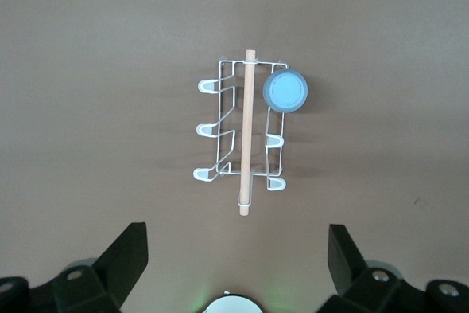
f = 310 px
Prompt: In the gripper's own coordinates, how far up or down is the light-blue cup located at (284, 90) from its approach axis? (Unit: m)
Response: 0.089 up

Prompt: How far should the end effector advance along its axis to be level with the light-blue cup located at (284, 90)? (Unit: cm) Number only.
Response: 29.8

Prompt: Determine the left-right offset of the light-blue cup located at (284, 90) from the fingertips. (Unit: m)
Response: 0.050 right

